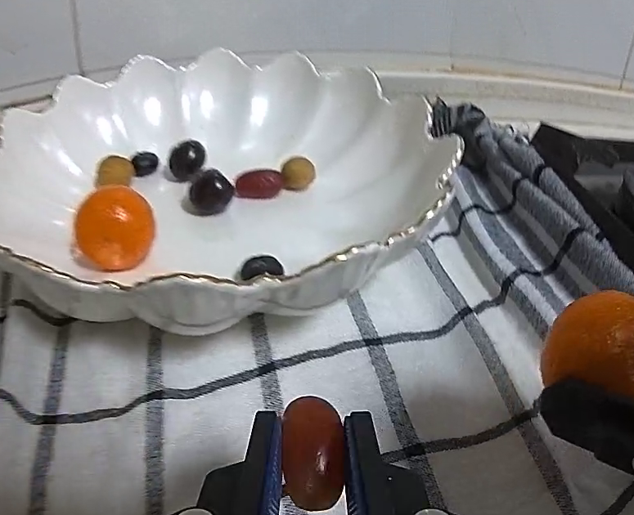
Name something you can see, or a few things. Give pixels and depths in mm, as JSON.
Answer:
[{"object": "white scalloped bowl", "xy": [399, 134], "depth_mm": 324}, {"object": "checked cloth", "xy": [72, 479], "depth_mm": 172}, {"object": "small red oval fruit", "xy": [312, 451], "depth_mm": 110}]

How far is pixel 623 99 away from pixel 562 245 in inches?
15.05

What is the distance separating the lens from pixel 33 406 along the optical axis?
19.7 cm

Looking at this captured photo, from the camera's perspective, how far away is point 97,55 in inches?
14.62

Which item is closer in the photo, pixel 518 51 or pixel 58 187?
pixel 58 187

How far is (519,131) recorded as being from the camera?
46.7 cm

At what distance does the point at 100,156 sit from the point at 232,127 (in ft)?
0.346

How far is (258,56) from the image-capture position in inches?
16.26

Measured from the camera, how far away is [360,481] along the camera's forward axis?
0.089 m

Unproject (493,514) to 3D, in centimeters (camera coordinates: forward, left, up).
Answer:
(17.3, -7.1, -10.1)

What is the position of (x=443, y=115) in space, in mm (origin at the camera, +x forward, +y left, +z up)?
(377, -99, 113)

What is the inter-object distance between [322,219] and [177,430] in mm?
160

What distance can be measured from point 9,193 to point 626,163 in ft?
1.429

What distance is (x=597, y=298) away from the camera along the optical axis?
0.137 metres

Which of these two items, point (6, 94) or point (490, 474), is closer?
point (490, 474)

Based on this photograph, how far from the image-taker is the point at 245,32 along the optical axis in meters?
0.396

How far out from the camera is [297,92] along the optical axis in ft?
1.248

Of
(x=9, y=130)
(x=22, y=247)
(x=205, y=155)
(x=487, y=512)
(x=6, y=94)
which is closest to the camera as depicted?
(x=487, y=512)
